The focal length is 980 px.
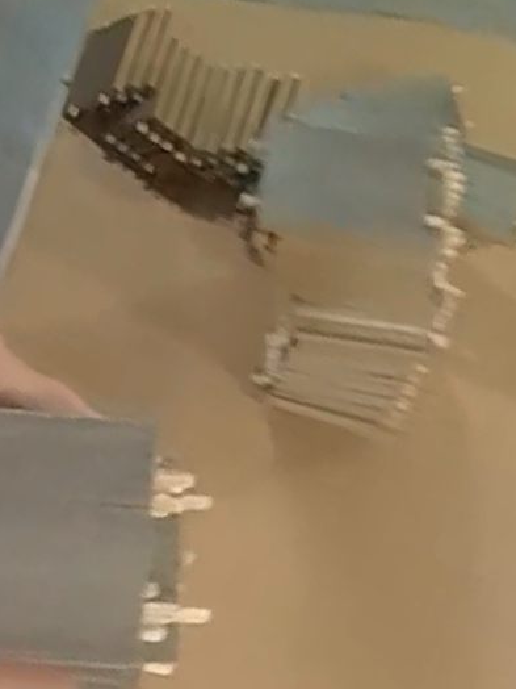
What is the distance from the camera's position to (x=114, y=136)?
147.5cm

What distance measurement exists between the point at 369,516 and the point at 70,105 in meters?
0.761

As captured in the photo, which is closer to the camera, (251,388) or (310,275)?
(310,275)

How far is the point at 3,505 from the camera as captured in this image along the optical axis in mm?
459

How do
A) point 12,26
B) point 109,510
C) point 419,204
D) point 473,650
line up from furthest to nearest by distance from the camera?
point 12,26 > point 473,650 > point 419,204 > point 109,510

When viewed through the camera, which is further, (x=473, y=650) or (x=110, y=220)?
(x=110, y=220)

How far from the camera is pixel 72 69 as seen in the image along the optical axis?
1.525 metres

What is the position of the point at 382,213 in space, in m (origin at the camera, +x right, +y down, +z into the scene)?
(0.117, -0.123, 0.939)

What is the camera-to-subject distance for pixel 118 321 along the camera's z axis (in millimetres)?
1405

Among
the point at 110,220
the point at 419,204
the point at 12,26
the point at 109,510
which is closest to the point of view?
the point at 109,510

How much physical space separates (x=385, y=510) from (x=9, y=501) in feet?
2.878

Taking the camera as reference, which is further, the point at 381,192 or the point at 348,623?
the point at 348,623

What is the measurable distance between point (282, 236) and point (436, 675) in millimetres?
596

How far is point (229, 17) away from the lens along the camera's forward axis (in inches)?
63.46

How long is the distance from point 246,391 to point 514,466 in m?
0.373

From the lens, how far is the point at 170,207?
1463mm

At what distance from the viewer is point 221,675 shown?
3.957 feet

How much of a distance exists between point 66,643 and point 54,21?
1.569m

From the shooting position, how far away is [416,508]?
127.3cm

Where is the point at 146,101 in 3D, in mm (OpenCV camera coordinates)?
(-165, -356, 1443)

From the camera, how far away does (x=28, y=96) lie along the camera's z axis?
1825 millimetres

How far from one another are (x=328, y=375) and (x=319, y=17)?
652 mm

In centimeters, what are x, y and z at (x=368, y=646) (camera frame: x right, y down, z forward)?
(13.6, 37.4, 122.3)
